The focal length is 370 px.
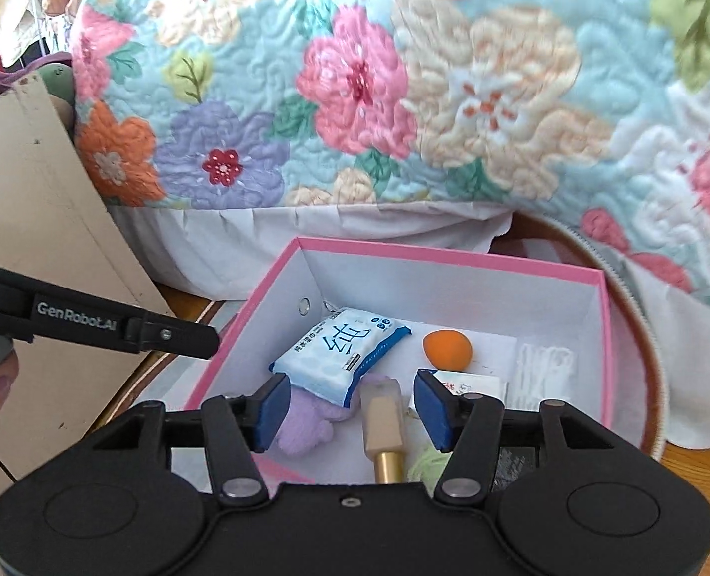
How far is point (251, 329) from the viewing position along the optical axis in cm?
31.9

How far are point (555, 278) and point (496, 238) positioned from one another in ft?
0.368

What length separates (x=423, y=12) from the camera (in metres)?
0.186

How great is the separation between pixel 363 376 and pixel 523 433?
0.256m

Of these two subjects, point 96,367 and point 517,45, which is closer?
point 517,45

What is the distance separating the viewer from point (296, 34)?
0.317 m

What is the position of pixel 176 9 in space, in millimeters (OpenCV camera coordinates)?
(-200, -319, 297)

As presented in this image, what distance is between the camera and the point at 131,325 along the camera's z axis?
131mm

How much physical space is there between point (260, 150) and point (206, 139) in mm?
65

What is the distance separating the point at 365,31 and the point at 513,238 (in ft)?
0.810

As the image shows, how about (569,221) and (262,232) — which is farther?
(262,232)

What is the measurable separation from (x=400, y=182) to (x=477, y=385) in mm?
205

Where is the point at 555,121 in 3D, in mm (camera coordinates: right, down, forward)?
(124, -103, 189)

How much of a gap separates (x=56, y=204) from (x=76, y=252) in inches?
2.46

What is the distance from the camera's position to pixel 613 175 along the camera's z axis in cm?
18.7

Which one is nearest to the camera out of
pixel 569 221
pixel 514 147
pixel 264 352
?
pixel 514 147

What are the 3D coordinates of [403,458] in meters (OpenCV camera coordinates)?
(0.040, 0.139, 0.282)

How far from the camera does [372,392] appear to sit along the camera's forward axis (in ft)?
1.045

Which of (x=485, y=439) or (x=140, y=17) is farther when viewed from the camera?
(x=140, y=17)

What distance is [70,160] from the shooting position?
0.993ft

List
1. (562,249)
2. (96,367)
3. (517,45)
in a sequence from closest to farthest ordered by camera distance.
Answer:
1. (517,45)
2. (562,249)
3. (96,367)

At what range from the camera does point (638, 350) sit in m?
0.240

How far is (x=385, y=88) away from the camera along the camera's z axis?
275 mm
